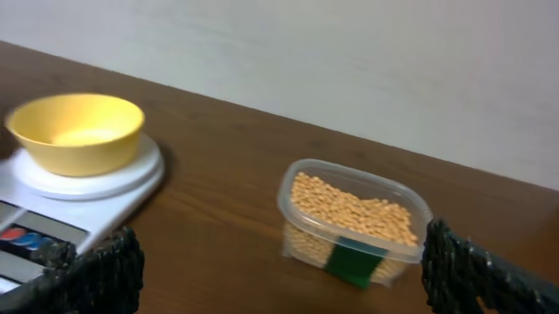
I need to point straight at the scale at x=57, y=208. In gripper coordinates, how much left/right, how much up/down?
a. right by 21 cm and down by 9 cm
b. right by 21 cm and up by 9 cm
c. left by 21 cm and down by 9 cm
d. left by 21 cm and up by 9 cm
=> c
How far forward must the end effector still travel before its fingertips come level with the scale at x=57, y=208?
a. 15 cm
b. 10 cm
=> a
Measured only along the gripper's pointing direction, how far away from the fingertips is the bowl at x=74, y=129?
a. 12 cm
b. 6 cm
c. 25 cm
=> c
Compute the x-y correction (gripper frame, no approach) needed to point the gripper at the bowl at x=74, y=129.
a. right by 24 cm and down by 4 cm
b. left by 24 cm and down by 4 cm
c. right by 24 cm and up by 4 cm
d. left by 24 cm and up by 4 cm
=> b
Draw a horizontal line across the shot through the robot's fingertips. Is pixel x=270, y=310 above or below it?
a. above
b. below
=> b
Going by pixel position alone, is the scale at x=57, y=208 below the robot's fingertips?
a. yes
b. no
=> b
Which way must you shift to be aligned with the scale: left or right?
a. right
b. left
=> b
